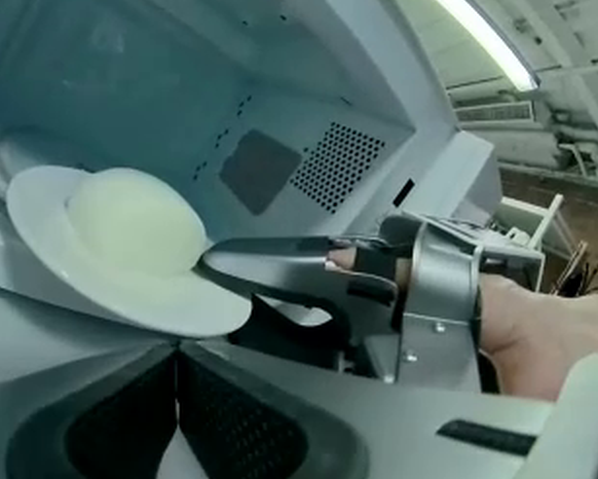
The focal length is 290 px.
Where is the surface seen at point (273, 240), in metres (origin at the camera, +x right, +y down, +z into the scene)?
(-0.014, 0.001, 0.174)

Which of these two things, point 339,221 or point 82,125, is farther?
point 82,125

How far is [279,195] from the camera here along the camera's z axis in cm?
26.4

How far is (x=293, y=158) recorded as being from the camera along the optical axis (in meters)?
0.27

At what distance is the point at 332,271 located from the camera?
0.15m

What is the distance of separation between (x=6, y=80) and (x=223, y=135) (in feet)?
0.92

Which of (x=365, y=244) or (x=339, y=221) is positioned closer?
(x=365, y=244)

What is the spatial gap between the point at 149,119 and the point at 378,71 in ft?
0.95

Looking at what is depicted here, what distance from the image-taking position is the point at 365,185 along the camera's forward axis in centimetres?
21.7

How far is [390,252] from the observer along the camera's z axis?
16.0cm

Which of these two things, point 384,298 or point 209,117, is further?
point 209,117

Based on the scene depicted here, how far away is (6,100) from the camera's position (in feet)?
0.59

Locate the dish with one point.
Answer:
(121,236)

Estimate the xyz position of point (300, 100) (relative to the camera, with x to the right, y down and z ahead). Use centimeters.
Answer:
(0.9, -13.8, 28.7)

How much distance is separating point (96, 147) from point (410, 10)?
328.5cm

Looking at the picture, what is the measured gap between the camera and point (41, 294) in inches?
4.35

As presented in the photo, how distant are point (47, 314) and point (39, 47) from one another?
11.85 inches

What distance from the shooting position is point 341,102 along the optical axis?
0.24 meters
